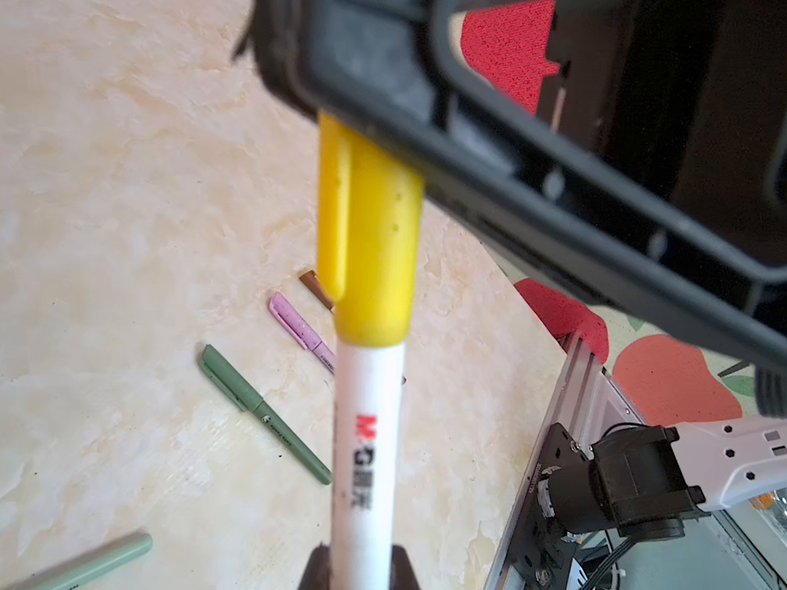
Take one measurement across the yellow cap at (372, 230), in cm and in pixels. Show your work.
Actual span ~ 1.3 cm
Edges: (318, 229), (418, 231)
Span in the image = sqrt((418 - 318)**2 + (231 - 229)**2) = 100 px
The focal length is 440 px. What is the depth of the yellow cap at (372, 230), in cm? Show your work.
Distance from the camera = focal length * actual span / span in the image = 440 * 1.3 / 100 = 5.7 cm
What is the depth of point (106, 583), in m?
0.250
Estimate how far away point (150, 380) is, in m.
0.312
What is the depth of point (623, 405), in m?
0.694
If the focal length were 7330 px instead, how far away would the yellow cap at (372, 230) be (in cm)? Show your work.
Distance from the camera = focal length * actual span / span in the image = 7330 * 1.3 / 100 = 95.3 cm
